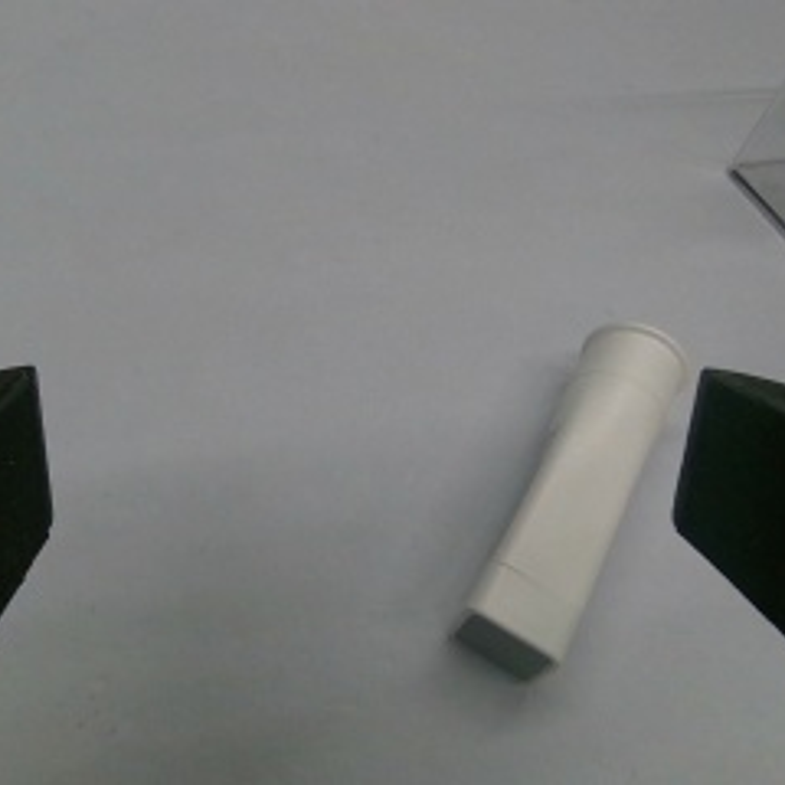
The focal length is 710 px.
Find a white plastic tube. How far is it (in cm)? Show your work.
Location: (528, 603)
Edge pixels: (535, 481), (619, 517)
Span in the image = sqrt((619 - 535)**2 + (517 - 481)**2) = 91 px
Actual span ~ 1.9 cm
Distance from the camera = focal length * actual span / span in the image = 710 * 1.9 / 91 = 14.8 cm
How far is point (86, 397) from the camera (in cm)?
18.3
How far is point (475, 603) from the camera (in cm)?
14.0
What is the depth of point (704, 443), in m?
0.095
